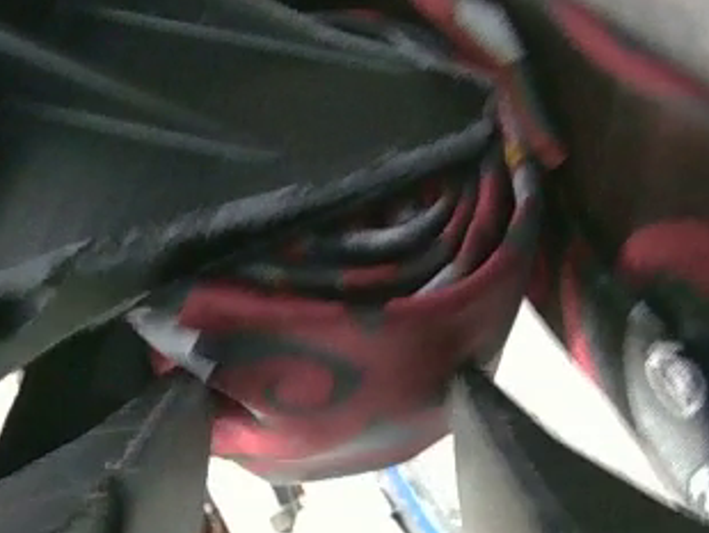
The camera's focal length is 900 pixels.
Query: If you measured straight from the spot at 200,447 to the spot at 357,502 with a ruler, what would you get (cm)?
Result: 45.1
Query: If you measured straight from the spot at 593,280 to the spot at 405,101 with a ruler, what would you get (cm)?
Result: 4.2
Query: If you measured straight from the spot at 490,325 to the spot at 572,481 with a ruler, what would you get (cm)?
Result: 4.6
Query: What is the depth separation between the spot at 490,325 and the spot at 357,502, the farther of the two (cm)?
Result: 42.8
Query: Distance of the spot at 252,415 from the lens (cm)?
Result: 14.1
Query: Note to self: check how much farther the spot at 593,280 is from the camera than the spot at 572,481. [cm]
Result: 5.3
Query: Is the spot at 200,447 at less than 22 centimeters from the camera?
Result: yes
